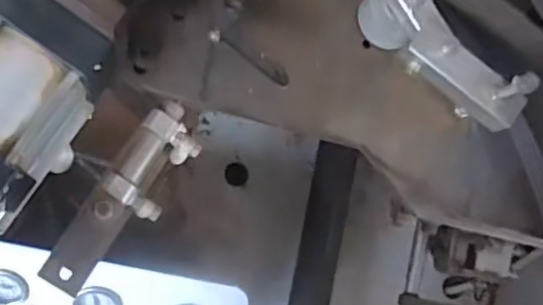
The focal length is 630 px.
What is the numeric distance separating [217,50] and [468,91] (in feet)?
0.581

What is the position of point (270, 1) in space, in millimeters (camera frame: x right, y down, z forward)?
(-2, -111, 479)

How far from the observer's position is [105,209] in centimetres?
44.0

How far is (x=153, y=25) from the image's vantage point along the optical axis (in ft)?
1.495

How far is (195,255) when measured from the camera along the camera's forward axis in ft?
2.523

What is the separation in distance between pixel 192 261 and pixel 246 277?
2.82 inches

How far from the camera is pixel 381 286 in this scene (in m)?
0.813

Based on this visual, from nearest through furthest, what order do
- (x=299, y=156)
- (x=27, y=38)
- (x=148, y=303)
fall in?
(x=27, y=38)
(x=148, y=303)
(x=299, y=156)

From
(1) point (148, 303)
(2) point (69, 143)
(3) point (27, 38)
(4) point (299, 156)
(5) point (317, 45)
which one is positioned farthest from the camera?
(4) point (299, 156)

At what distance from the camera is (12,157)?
0.359 meters

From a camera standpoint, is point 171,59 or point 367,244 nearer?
point 171,59

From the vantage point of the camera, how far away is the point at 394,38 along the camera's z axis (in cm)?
47.0

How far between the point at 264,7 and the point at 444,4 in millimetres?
129

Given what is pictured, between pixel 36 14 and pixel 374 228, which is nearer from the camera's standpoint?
pixel 36 14

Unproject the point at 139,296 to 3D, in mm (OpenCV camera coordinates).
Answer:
(-127, 139, 584)

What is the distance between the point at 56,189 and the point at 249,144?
24.3cm

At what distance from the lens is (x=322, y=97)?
19.25 inches

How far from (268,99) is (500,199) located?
0.195 metres

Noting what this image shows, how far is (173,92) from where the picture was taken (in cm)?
44.8

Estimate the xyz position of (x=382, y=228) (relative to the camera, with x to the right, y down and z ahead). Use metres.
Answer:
(0.140, 0.098, 0.814)

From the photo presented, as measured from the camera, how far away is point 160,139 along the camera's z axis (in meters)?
0.470

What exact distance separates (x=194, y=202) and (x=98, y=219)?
1.096ft

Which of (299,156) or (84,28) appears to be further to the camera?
(299,156)
